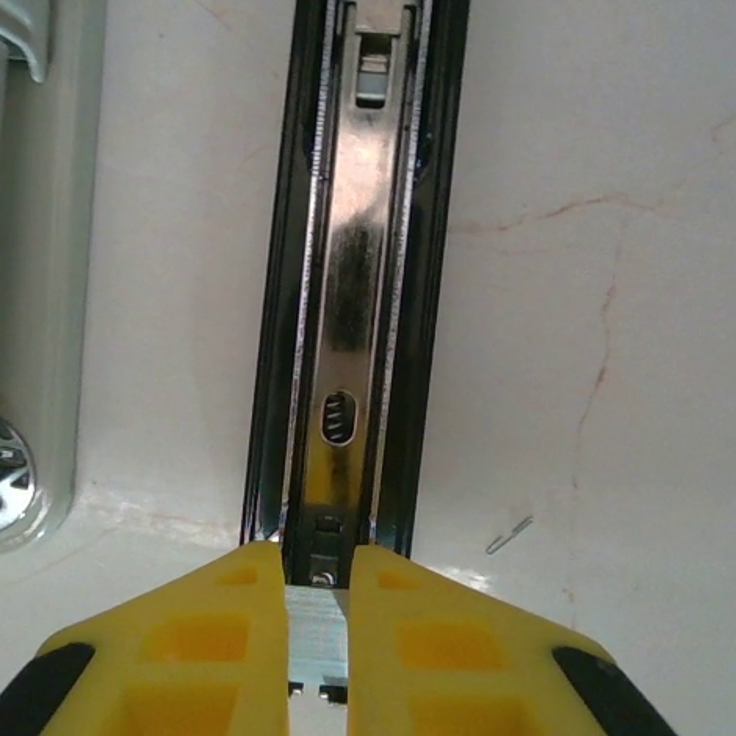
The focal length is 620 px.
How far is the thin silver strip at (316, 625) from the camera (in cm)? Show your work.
True size ~ 1.6 cm
Opposite edges: (316, 588), (316, 683)
Size in the image = 683 - 588 = 95 px
Depth = focal length * true size / size in the image = 620 * 1.6 / 95 = 10.4 cm
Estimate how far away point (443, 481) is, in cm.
13.1
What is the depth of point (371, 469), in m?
0.102
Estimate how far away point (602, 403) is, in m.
0.125
